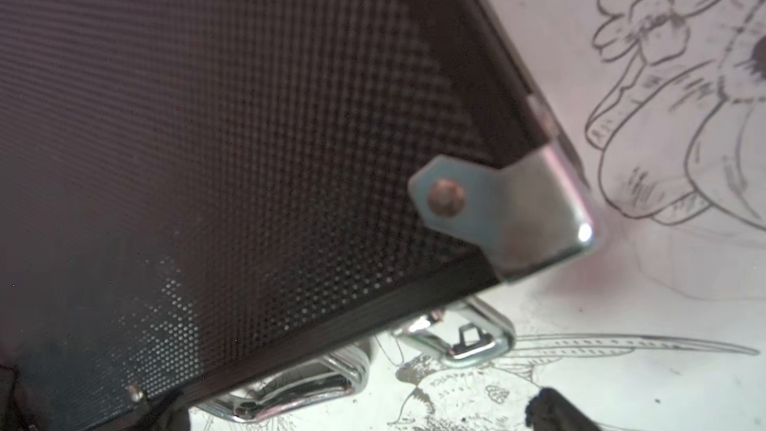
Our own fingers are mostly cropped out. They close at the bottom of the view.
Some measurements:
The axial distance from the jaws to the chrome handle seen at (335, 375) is 5.2 cm.
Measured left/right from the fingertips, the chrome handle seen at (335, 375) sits 1.2 cm to the left.
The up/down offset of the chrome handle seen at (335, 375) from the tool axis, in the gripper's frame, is 4.8 cm down.
